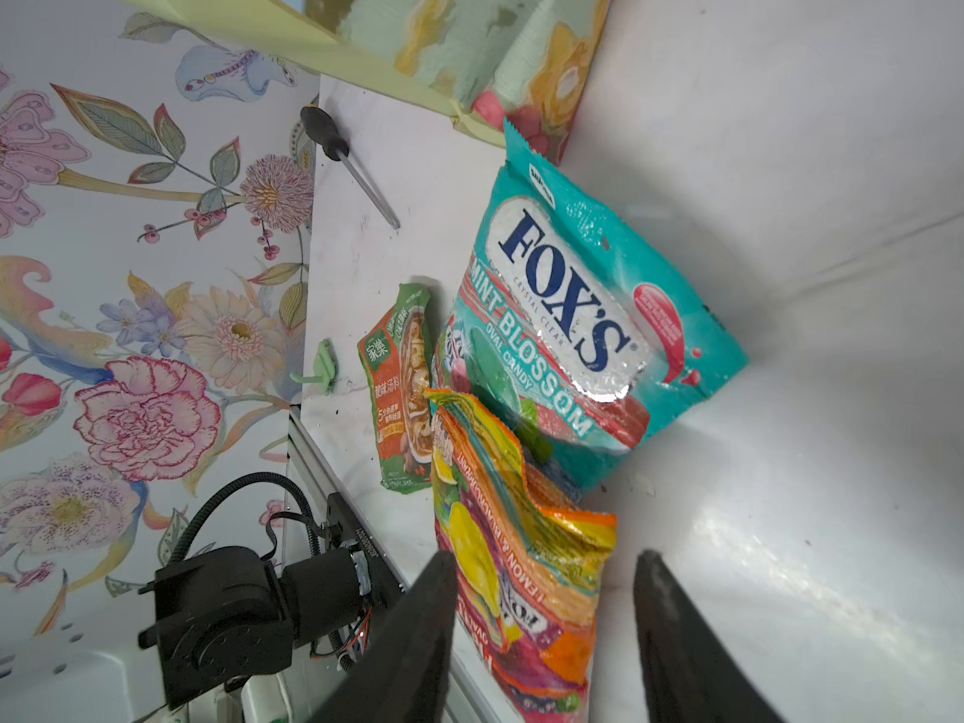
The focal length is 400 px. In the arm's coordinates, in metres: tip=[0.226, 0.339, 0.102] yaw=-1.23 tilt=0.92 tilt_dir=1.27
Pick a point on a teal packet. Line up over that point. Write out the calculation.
Teal packet: pixel (582, 340)
Going straight down, the gripper lands at: (703, 487)
Gap right in the image ~ -0.031 m
Gap up in the image ~ 0.053 m
Image right, in the arm's axes = (cos(yaw), sin(yaw)) = (cos(-1.23), sin(-1.23)) = (0.334, -0.942)
Image up, in the arm's axes = (-sin(yaw), cos(yaw)) = (0.942, 0.334)
Move = gap right * image right + gap up * image up = -0.031 * (0.334, -0.942) + 0.053 * (0.942, 0.334) = (0.040, 0.047) m
Target = tip + move = (0.226, 0.339) + (0.040, 0.047) = (0.266, 0.386) m
Distance to move = sqrt(0.040**2 + 0.047**2) = 0.062 m
Already lined up (within 0.02 m)? 0.062 >= 0.02, so no
